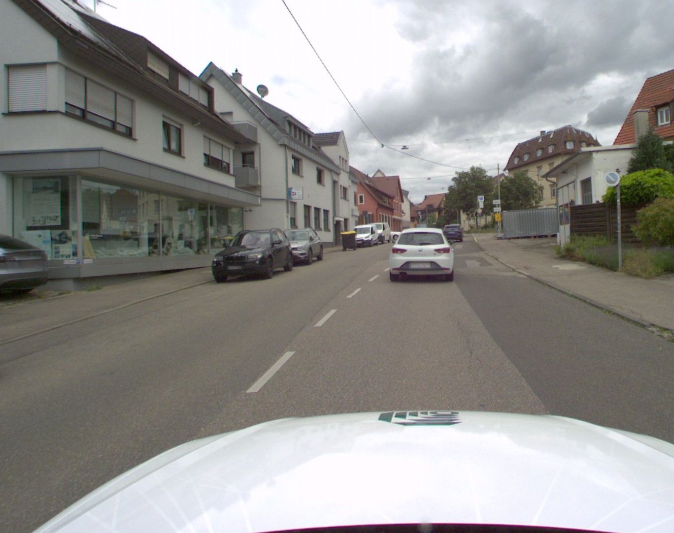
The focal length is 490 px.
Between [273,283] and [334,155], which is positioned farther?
[334,155]

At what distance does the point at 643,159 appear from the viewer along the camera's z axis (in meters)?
18.3

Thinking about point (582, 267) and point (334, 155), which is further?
point (334, 155)

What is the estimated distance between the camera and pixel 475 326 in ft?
23.8

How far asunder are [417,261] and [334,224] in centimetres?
3176

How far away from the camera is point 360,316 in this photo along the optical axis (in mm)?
8316

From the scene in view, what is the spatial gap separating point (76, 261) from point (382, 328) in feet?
36.2

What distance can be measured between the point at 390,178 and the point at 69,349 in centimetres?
7104

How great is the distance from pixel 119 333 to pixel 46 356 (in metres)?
1.27

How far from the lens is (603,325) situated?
22.6 feet

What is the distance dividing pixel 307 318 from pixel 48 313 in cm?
636

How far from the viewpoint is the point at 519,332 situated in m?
6.72

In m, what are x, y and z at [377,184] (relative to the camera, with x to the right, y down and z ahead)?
(6.76, -12.54, 75.50)

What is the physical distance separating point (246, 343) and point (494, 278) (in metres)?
8.51

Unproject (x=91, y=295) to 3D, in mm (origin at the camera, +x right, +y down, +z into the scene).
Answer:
(-6186, 671, 13995)

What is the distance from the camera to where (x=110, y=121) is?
1758cm

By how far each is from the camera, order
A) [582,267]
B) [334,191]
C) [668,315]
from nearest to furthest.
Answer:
1. [668,315]
2. [582,267]
3. [334,191]

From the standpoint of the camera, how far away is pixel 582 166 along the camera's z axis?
69.7 feet

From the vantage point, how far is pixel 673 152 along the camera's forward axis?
18.4 m

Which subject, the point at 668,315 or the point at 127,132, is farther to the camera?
the point at 127,132

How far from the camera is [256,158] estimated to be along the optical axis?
33.1 m

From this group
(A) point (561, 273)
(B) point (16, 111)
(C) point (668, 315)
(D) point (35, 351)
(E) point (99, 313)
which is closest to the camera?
(C) point (668, 315)

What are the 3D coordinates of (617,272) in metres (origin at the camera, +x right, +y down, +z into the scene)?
(7.50, 0.17, 12.18)
